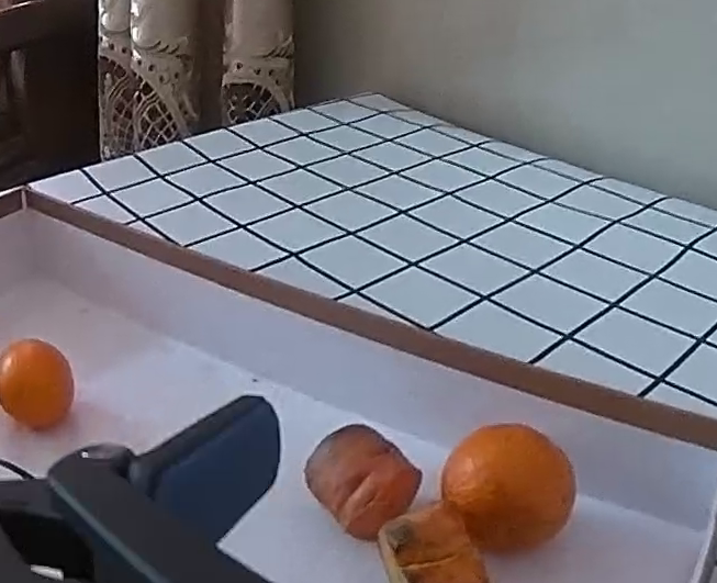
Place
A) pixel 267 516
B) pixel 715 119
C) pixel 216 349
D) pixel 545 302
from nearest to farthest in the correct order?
pixel 267 516, pixel 216 349, pixel 545 302, pixel 715 119

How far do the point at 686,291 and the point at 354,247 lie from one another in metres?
0.17

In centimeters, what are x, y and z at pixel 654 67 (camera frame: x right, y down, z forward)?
(19.3, -14.8, 50.1)

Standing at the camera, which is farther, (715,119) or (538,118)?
(538,118)

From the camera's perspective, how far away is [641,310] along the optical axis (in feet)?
1.24

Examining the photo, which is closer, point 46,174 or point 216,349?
point 216,349

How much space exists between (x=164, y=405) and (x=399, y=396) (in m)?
0.09

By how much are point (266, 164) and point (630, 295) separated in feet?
0.86

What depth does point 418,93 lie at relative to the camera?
2.187 feet

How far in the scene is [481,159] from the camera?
1.798ft

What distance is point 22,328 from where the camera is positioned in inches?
13.94

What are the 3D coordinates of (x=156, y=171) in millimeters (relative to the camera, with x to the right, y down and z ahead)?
(-135, -75, 526)

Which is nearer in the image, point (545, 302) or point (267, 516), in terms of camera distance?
point (267, 516)

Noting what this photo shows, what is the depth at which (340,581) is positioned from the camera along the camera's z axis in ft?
0.77

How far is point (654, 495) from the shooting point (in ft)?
0.81

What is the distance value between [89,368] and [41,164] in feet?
1.89

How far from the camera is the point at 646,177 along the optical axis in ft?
1.75

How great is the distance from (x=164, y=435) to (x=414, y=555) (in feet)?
0.40

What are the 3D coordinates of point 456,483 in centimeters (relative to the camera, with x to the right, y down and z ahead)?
(2.7, 5.6, 23.5)

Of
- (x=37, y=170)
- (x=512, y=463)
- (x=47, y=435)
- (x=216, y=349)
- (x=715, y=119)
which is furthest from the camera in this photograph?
(x=37, y=170)

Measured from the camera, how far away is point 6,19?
0.72 m

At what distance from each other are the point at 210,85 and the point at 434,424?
0.53m

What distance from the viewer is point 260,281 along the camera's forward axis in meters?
0.31
